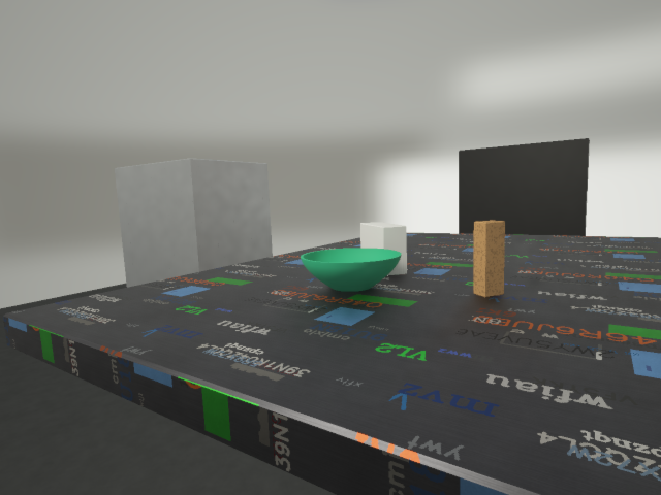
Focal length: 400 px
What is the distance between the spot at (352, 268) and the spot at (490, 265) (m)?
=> 0.113 metres
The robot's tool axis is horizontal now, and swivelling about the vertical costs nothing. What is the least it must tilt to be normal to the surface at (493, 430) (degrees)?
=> 90 deg
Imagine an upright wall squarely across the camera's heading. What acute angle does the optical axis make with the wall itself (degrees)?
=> 83 deg
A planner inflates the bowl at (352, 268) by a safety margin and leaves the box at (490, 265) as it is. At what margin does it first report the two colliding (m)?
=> 0.063 metres
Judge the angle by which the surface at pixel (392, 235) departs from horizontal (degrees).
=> 90 deg
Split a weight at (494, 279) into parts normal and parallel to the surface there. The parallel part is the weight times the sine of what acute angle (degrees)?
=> 90 deg
